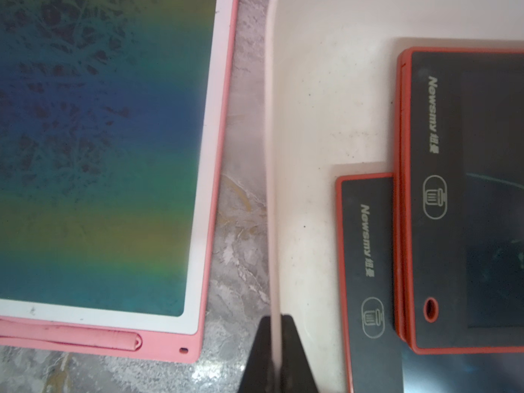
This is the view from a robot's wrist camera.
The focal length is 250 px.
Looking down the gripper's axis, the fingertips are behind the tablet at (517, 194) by 54 mm.
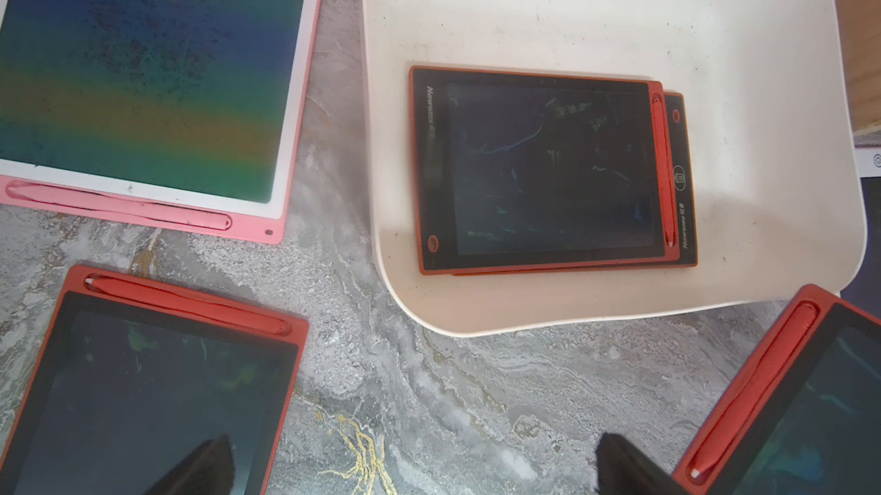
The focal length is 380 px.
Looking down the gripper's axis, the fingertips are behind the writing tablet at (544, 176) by 225 mm.
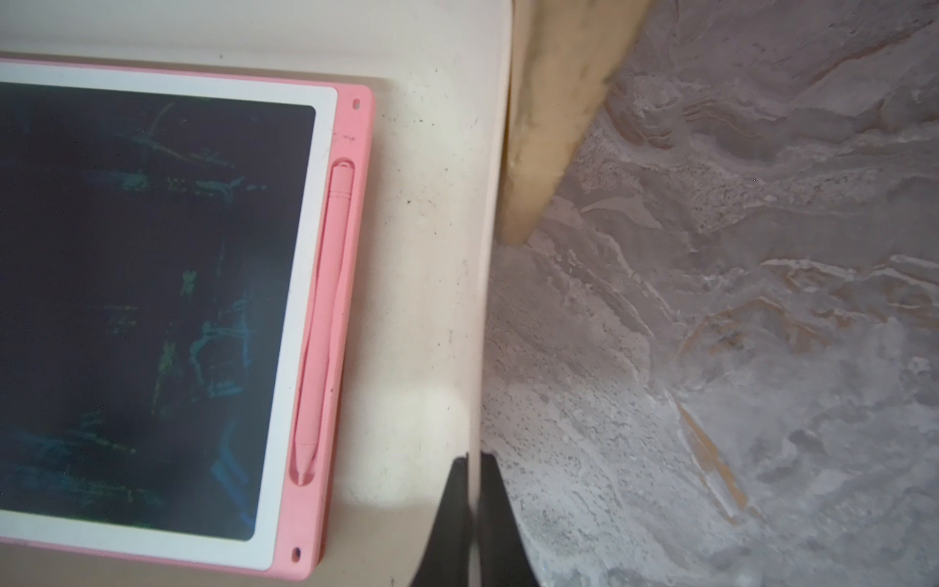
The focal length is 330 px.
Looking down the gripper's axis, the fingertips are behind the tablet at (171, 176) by 74 mm.
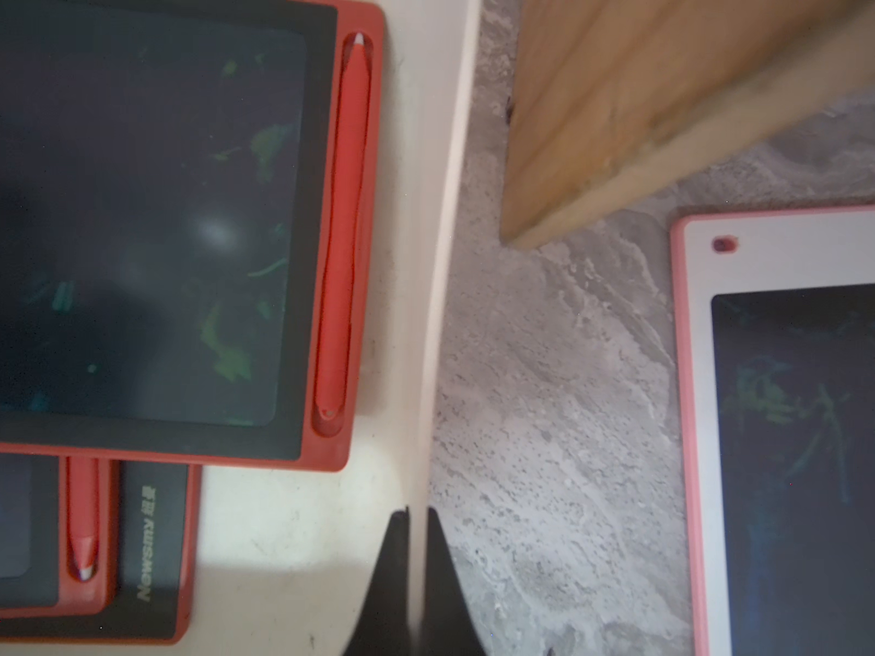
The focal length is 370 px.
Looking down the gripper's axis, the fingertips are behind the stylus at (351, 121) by 69 mm.
